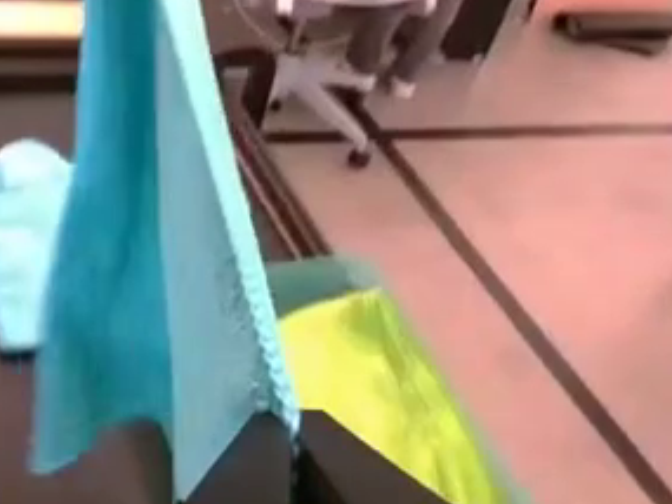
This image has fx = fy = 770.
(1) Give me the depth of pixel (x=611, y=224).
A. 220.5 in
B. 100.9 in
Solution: B
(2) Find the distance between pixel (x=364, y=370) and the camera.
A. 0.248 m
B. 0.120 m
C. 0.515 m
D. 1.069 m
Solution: C
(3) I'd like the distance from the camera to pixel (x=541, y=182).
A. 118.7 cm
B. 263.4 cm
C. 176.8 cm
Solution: B
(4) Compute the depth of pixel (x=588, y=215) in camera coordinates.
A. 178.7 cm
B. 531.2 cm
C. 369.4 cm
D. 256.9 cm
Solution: D
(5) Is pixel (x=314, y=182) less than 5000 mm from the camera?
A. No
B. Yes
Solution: B
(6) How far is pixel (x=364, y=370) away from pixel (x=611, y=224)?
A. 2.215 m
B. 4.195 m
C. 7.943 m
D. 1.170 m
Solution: A
